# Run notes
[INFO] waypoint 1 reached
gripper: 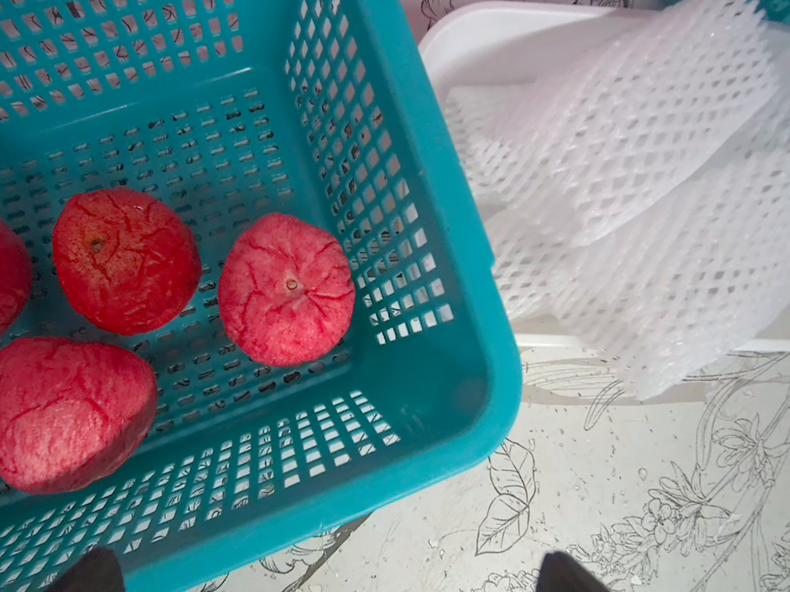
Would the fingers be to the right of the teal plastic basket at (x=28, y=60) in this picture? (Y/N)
Y.
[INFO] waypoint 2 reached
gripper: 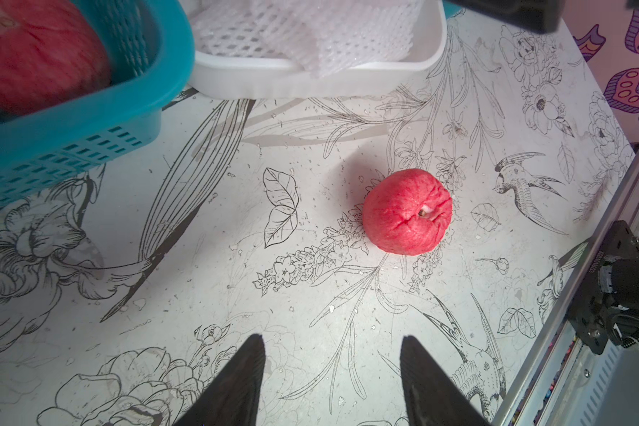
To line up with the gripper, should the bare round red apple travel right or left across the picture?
left
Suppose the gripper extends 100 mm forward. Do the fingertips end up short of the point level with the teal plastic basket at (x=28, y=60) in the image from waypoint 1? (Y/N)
Y.
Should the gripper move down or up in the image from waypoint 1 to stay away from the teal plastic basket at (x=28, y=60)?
down
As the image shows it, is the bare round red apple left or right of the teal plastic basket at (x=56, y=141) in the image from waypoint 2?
right
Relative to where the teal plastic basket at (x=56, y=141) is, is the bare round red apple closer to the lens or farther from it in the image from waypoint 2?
farther
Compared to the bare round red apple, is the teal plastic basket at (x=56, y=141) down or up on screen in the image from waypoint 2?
up
